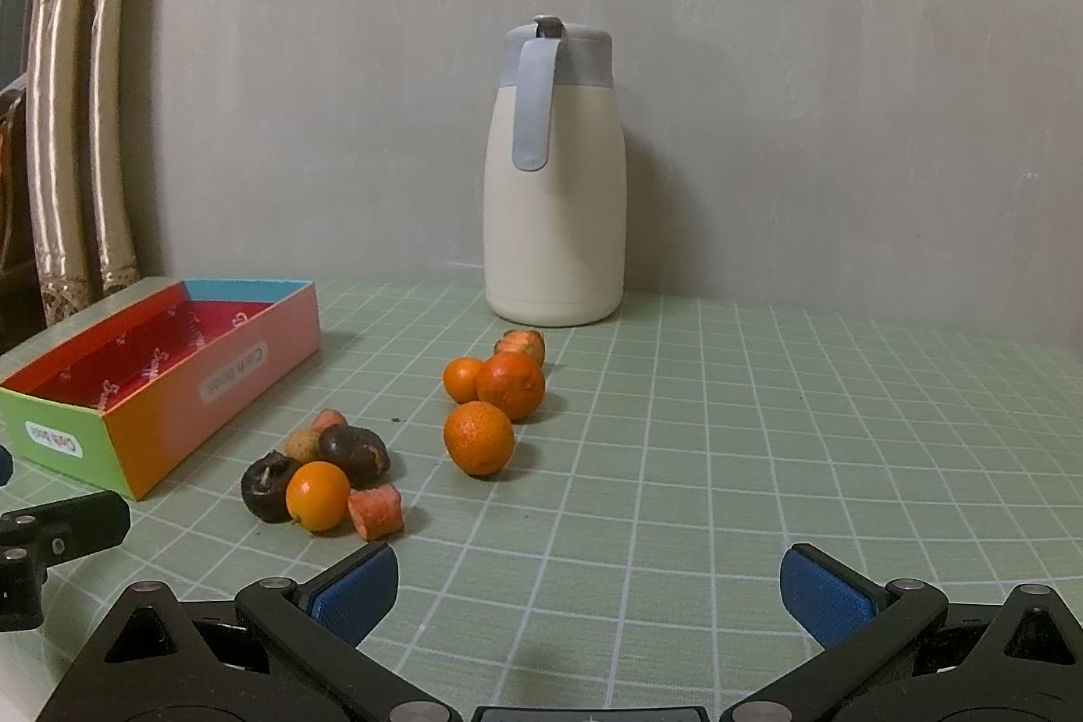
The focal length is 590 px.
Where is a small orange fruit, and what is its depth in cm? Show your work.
Location: (476, 429)
Endpoints: (468, 403), (491, 473)
Size in the image = √((491 - 468)² + (473 - 403)²) = 74 px
Real size ≈ 3.8 cm
Distance from the camera = focal length · real size / size in the image = 590 · 3.8 / 74 = 30.3 cm
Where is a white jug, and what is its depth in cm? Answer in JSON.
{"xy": [554, 172], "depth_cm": 43.9}
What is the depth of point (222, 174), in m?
0.656
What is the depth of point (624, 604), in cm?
22.7
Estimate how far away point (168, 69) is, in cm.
59.3
